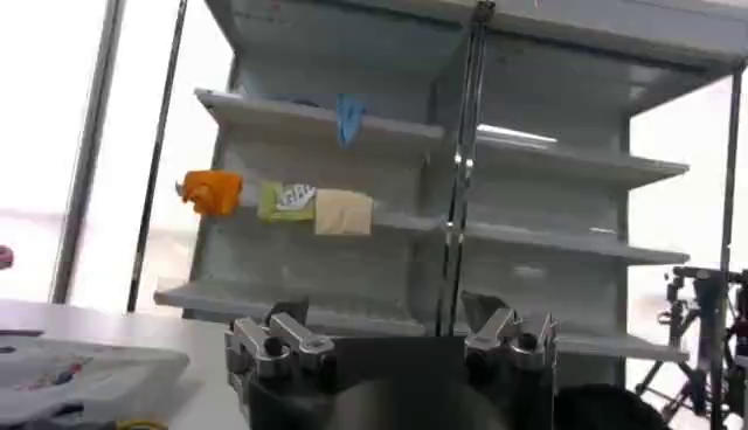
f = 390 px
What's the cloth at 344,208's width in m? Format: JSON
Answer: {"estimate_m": 0.19}
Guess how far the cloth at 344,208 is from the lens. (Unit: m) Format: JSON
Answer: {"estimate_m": 1.32}
